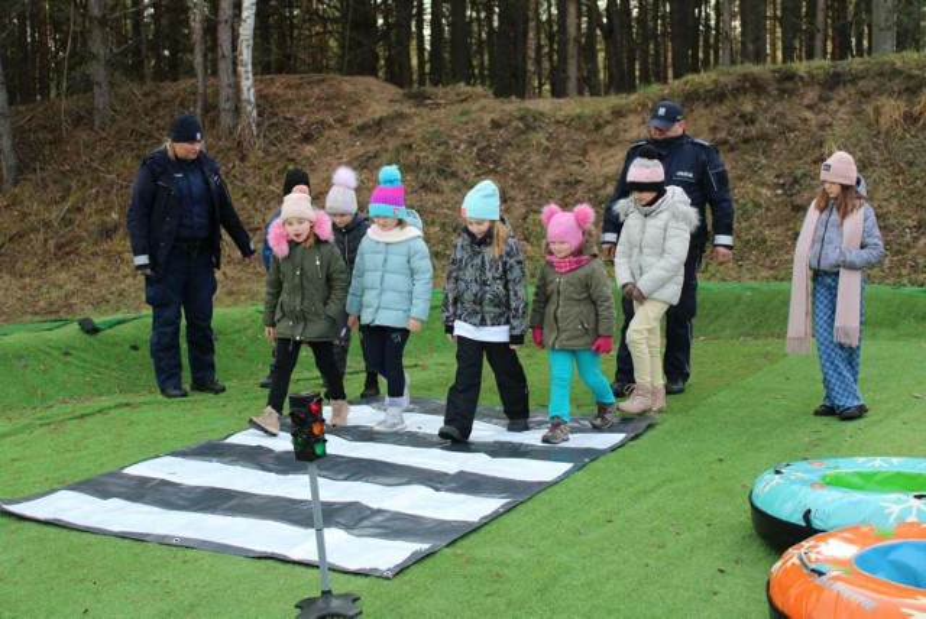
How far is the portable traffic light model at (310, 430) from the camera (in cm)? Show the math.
Endpoints: (304, 392), (311, 461)
True span ≈ 26.1 cm
Span in pixels = √((311 - 304)² + (461 - 392)²) = 69 px
Focal length ≈ 1040 px
Distance = focal length × true span / span in pixels = 1040 × 26.1 / 69 = 393.4 cm
